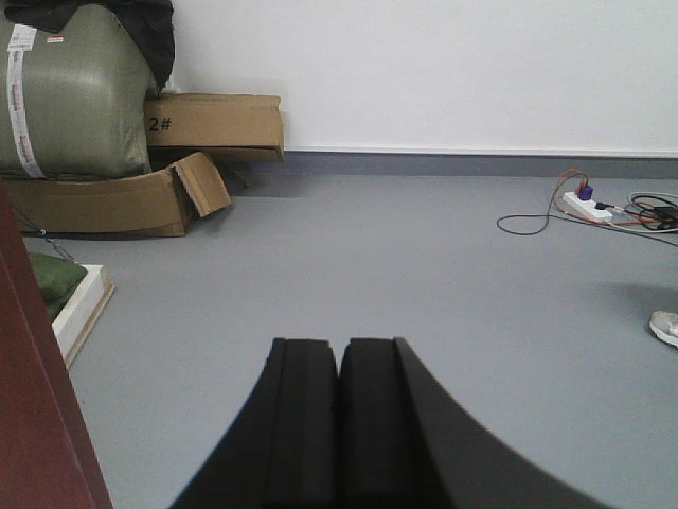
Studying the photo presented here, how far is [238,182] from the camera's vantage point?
2291 millimetres

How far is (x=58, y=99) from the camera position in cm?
164.4

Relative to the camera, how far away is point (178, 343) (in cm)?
143.6

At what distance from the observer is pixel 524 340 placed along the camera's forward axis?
1.472m

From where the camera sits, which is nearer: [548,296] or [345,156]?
[548,296]

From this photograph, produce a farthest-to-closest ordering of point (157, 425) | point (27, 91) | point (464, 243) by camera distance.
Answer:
1. point (464, 243)
2. point (27, 91)
3. point (157, 425)

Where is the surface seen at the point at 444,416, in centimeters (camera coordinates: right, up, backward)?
(1.9, -3.2, -9.5)

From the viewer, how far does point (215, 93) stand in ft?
7.211

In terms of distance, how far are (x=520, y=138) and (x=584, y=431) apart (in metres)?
1.416

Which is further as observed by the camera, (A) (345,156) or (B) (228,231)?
(A) (345,156)

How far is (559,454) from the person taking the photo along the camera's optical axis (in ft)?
3.809

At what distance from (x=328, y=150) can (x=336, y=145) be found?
38 mm

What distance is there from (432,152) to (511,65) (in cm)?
46.8

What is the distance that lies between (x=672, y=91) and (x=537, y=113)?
21.27 inches

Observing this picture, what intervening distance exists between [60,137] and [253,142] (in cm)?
63.7

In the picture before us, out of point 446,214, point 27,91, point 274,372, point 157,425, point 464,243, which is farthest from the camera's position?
point 446,214

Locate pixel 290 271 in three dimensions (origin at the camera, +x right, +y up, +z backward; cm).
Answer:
(-15.7, -11.9, -173.2)

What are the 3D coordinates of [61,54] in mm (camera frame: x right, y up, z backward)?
(-878, 576, -1678)

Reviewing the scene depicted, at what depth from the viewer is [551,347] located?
145.3 centimetres

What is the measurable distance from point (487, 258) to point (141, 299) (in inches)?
45.20

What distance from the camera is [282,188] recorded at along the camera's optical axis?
2257mm

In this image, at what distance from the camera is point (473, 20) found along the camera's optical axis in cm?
202.0

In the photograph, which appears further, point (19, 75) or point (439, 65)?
point (439, 65)
